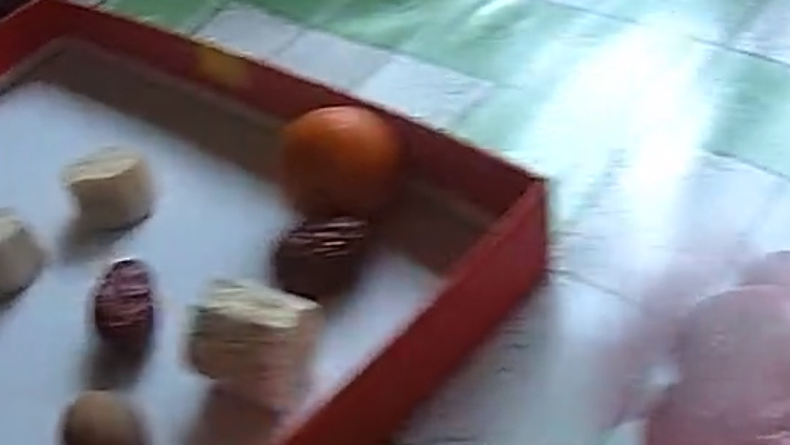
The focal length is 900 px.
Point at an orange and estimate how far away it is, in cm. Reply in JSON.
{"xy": [344, 153], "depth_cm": 24.2}
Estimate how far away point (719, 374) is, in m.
0.203
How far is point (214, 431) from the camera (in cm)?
21.8
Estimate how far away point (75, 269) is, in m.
0.271
